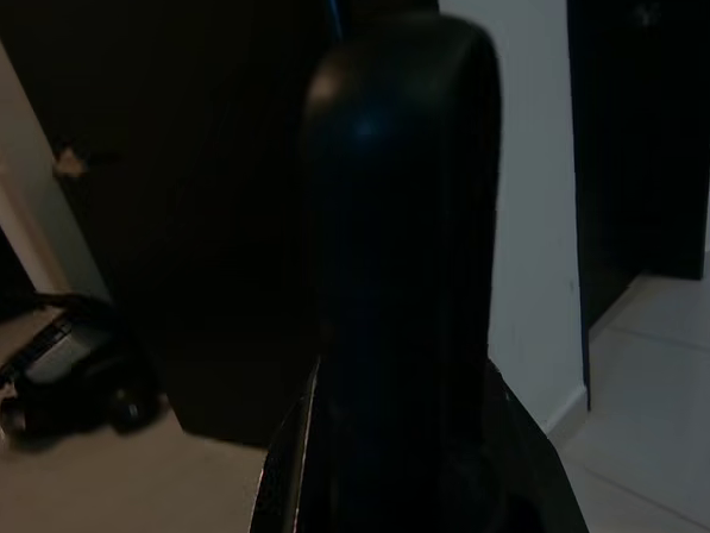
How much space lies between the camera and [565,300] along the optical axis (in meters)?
0.92

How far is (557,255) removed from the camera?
886mm

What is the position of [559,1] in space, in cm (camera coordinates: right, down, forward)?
(34.4, -44.5, 79.1)

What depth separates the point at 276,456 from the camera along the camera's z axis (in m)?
0.08

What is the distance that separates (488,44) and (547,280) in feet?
2.94

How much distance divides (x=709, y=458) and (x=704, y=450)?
18 millimetres

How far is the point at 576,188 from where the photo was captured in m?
0.89

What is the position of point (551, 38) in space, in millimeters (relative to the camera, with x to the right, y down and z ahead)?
(331, -383, 793)

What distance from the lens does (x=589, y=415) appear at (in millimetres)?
1014

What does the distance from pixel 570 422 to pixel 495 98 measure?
1065 mm

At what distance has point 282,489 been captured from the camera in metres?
0.07

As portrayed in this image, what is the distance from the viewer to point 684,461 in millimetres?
874

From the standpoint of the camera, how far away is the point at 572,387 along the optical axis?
0.97m

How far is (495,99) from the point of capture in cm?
4.8

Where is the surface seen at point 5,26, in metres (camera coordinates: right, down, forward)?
(-0.660, -0.452, 0.900)
